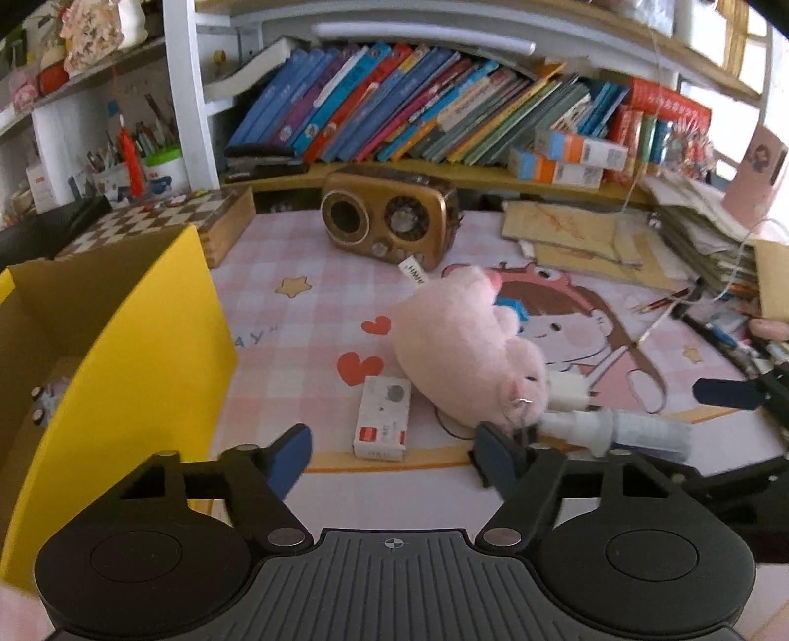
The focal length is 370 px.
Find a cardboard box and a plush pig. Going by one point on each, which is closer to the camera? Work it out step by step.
Cardboard box: pixel (557, 145), depth ≈ 43.3 cm
Plush pig: pixel (458, 348), depth ≈ 20.1 cm
Compare the depths: 20.1 < 43.3
Answer: plush pig
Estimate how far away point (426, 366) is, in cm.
21.8
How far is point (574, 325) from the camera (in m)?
0.31
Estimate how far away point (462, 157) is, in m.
0.51
